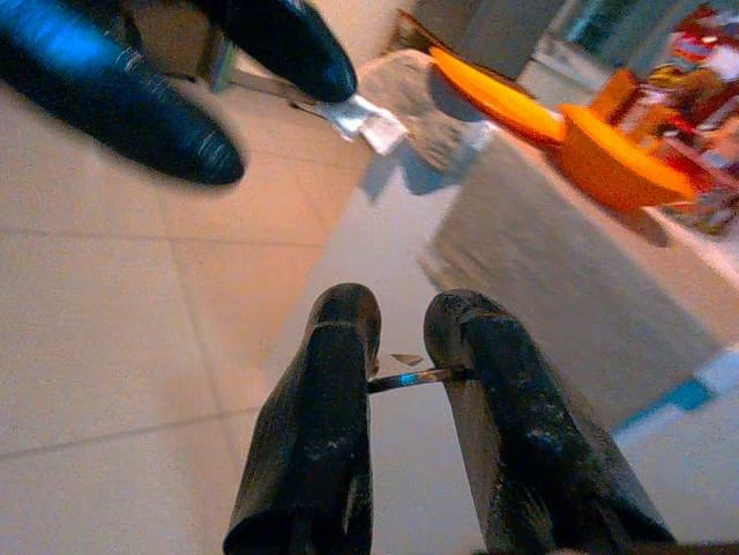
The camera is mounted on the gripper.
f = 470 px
<question>From the camera, how far is the surface at <501, 285> in cm? No need to be exact. Just the number.</question>
<answer>57</answer>
<question>What depth would a depth sensor at the camera report for the thin handle at <411, 376> in cm? No need to be exact. Just the number.</question>
<answer>9</answer>
<question>What's the depth to the surface at <558, 324> in cm? No need to be exact. Just the number.</question>
<answer>51</answer>
